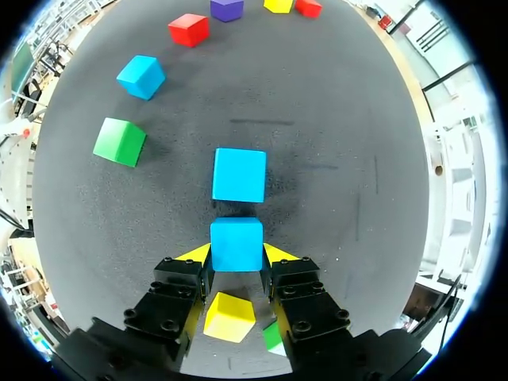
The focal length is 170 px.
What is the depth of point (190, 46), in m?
0.127
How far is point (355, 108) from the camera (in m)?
0.137
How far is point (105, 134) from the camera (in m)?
0.089
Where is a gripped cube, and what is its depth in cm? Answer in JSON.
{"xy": [236, 245], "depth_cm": 8.7}
